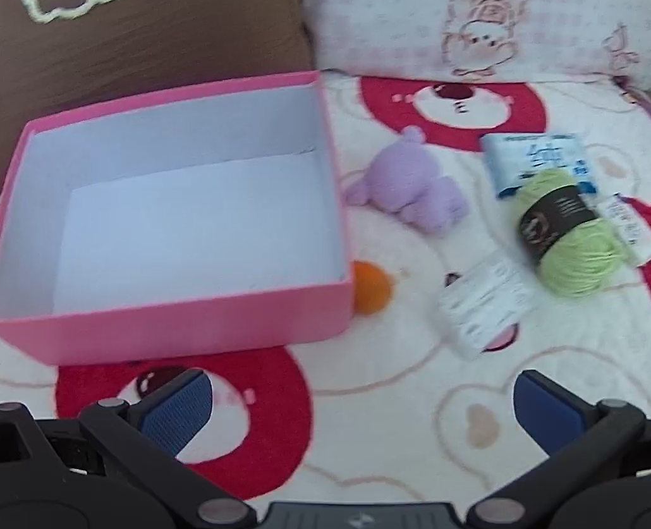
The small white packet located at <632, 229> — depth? About 16.0 inches.
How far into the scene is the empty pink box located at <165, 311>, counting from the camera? About 11.5 inches.
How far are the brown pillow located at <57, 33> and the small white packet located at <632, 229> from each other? About 23.7 inches.
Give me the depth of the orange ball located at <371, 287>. About 15.1 inches.
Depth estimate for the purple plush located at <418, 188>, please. About 16.4 inches.
